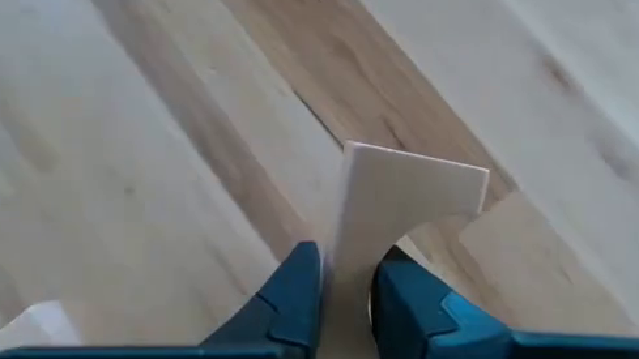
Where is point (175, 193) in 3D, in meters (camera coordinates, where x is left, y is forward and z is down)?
(0.056, 0.163, 0.006)

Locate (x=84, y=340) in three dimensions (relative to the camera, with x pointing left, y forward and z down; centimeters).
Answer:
(8.9, 15.5, 6.1)

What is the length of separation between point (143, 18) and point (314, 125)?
0.281 feet

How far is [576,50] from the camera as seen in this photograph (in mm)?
170

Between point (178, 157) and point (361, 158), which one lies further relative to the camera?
point (178, 157)

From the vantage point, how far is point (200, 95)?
0.555ft

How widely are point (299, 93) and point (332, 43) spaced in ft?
0.080

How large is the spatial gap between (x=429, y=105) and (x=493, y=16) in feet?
0.148

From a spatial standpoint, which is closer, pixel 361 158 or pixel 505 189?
pixel 361 158

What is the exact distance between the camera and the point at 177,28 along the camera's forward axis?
0.570ft

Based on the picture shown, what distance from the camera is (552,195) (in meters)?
0.161

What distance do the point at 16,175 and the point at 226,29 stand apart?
0.341 ft

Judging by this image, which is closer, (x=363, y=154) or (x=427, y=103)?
(x=363, y=154)

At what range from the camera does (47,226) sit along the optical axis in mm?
162

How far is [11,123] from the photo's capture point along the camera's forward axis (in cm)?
16.8

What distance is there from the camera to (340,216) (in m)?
0.089

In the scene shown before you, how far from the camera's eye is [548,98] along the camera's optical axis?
6.57 inches

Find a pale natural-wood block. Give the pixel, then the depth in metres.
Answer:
(412,201), 0.090 metres
